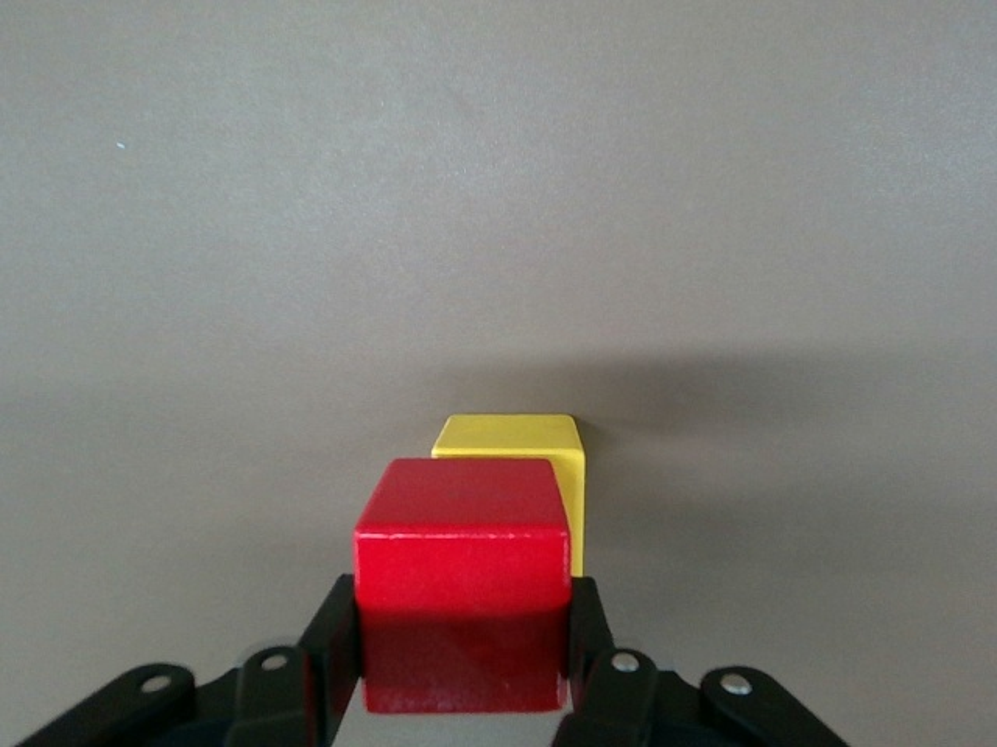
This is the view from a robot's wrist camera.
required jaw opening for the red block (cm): 5.0
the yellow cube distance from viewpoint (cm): 19.8
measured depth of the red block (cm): 13.8
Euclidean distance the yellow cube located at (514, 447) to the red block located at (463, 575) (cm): 6.5
